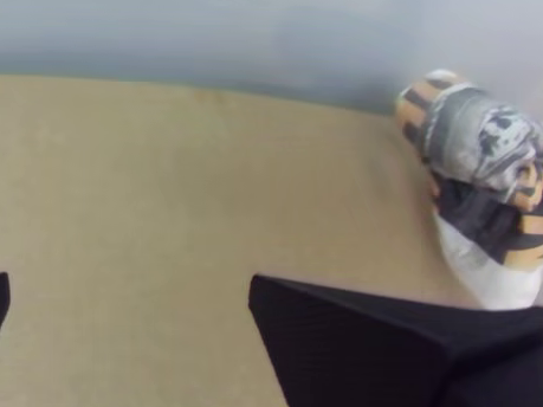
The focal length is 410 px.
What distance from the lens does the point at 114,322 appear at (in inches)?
12.63

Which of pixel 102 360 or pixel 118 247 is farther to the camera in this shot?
pixel 118 247

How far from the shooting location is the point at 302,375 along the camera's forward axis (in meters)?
0.09

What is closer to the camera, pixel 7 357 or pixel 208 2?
pixel 7 357

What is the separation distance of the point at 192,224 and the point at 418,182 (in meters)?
0.39

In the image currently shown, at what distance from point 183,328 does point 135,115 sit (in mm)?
227

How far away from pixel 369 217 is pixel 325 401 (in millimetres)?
465

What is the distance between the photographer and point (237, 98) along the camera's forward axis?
1.622 ft

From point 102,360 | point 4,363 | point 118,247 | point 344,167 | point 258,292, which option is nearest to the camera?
point 258,292

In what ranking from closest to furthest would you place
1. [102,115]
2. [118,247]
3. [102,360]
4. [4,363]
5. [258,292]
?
[258,292]
[4,363]
[102,360]
[118,247]
[102,115]

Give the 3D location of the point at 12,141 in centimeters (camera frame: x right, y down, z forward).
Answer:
(-24.4, -6.0, 32.9)

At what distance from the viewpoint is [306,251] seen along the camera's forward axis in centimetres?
45.5

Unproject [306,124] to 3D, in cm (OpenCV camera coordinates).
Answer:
(5.0, -10.2, 53.9)

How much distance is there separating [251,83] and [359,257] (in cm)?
27.1

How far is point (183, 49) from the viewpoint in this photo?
0.45 m

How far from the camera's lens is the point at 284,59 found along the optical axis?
1.725ft

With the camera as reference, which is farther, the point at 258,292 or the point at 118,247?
the point at 118,247

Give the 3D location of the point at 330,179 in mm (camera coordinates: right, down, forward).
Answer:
(77, -29, 519)

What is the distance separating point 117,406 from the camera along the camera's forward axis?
0.968 ft

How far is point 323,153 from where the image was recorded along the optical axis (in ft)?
1.74

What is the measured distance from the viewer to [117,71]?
441 mm

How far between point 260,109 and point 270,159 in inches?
2.81

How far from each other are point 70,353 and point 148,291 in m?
0.09
